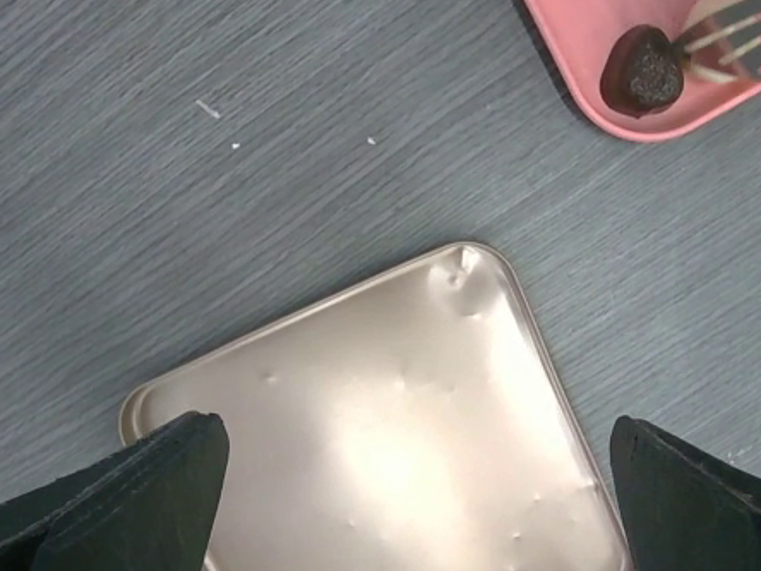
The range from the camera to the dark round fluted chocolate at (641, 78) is 25.0 cm.
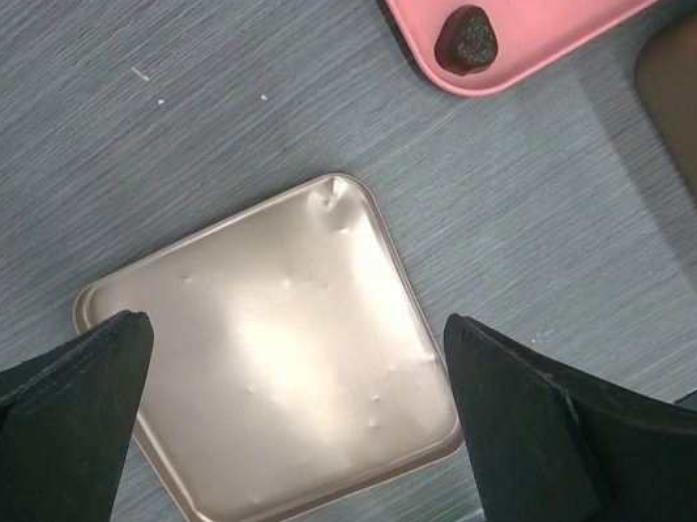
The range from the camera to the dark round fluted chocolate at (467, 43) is 25.2 cm.
